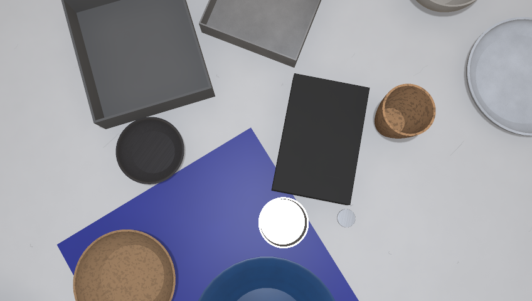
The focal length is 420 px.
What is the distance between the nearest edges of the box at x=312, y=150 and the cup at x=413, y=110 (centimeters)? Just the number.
1.2
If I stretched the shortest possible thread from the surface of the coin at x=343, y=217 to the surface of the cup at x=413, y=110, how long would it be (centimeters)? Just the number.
9.9
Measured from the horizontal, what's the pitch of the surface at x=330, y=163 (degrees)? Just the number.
0
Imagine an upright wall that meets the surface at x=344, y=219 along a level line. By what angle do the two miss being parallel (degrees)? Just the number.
90
